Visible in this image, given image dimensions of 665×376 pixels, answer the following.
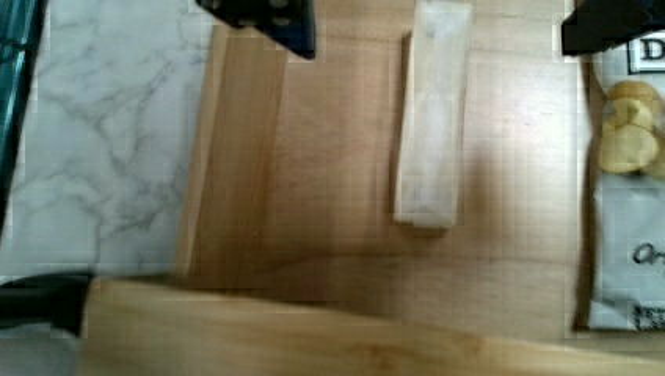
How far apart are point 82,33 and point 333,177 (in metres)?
0.232

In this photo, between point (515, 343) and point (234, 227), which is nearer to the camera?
point (515, 343)

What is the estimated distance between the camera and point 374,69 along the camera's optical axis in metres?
0.289

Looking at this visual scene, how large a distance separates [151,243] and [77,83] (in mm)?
135

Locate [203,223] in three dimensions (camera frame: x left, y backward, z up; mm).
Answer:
(58, -206, -17)

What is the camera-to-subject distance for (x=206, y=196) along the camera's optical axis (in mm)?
207

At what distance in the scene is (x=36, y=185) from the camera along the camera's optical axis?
34.9cm

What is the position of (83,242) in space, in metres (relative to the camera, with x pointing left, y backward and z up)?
(0.177, -0.335, -0.041)

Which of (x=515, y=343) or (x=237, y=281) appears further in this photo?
(x=237, y=281)

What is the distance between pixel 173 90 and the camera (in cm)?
34.2

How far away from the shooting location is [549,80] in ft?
0.891

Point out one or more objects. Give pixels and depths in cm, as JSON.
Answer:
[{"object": "butter", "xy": [433, 118], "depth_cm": 24.7}, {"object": "wooden tray", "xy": [236, 157], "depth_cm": 23.5}, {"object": "chip bag", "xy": [626, 195], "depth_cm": 23.2}]

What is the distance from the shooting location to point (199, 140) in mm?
206

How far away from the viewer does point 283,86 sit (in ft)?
0.970

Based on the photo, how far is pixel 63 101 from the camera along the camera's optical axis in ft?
1.169

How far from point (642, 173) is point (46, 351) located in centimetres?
32.7

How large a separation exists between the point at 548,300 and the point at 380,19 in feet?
0.608

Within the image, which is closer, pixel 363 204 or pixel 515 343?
pixel 515 343
